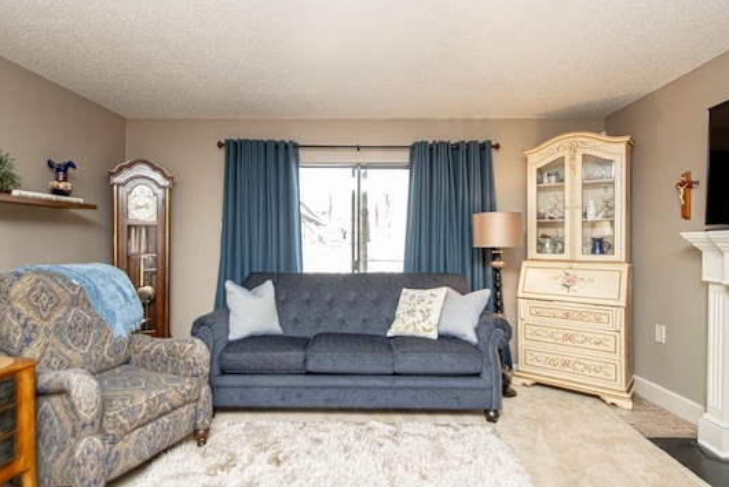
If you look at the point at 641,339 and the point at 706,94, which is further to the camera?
the point at 641,339

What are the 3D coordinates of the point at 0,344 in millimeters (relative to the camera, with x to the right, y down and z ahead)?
(-1868, 520, 2157)

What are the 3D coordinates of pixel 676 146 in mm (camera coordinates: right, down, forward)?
(2341, -727, 2896)

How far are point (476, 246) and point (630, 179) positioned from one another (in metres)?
1.41

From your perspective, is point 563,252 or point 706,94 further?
point 563,252

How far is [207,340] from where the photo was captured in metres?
2.83

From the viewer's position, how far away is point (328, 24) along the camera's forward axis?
2271 mm

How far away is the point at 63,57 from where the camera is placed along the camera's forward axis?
277 centimetres

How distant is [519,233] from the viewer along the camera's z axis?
3390 mm

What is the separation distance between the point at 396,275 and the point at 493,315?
2.98 feet

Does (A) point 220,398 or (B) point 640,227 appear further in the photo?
(B) point 640,227

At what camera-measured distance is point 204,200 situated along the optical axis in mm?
4031

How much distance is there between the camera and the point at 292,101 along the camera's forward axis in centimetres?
352

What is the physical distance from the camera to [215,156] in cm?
404

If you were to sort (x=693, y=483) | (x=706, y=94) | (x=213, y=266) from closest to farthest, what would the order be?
(x=693, y=483) → (x=706, y=94) → (x=213, y=266)

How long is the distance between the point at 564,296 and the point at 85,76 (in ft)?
13.5

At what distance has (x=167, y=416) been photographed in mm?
2237

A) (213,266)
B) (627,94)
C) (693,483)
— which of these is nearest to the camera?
(693,483)

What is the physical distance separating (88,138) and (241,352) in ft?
7.89

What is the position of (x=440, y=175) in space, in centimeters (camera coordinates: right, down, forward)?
(74, -65, 382)

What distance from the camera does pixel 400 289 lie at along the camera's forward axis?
3.38m

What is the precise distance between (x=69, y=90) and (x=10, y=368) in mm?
2573

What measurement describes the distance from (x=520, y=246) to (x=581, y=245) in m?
0.52
